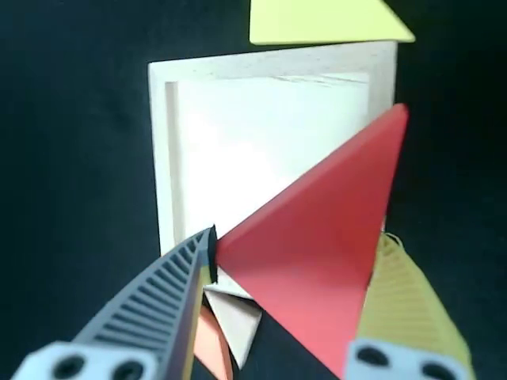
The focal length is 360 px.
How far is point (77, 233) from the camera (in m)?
0.251
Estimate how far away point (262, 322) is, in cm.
19.8
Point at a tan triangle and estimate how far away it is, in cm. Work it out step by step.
Location: (238, 318)
Opposite edges: (222, 330), (261, 312)
Span in the image = sqrt((261 - 222)^2 + (330 - 312)^2) = 43 px
Real span: about 2.5 cm
Distance = focal length * real span / span in the image = 360 * 2.5 / 43 = 20.9 cm
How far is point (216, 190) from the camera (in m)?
0.192
